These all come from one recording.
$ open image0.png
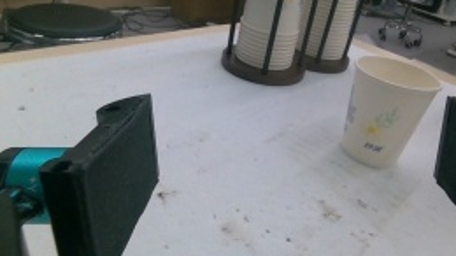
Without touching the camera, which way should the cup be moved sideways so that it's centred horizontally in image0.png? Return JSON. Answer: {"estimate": "left"}
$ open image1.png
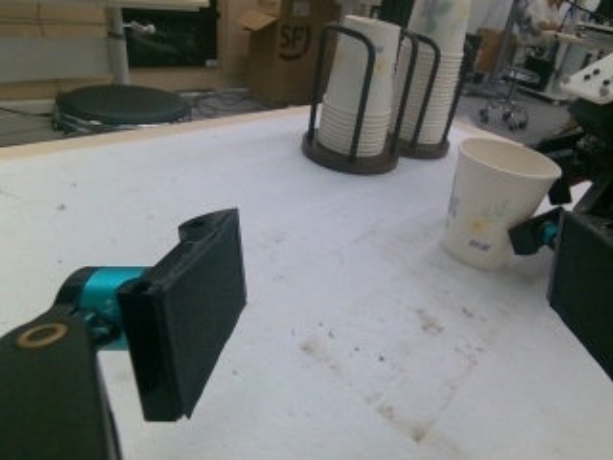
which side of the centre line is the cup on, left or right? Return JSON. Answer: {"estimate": "right"}
